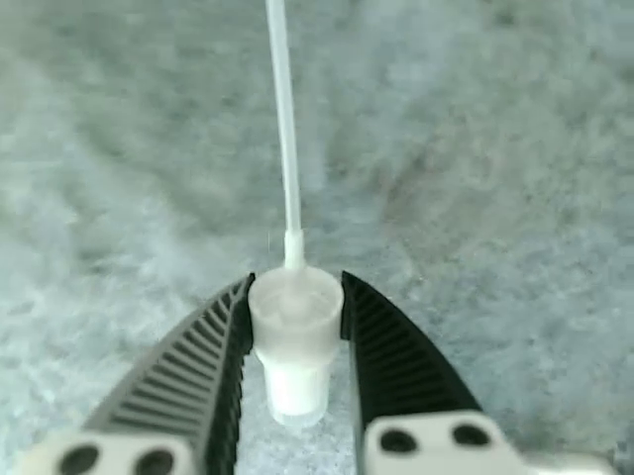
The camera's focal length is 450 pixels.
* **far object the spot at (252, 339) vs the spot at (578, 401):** the spot at (578, 401)
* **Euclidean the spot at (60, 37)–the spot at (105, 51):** 14 mm
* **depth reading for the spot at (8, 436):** 204 mm
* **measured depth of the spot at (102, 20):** 133 mm
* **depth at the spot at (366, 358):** 98 mm
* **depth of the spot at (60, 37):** 135 mm
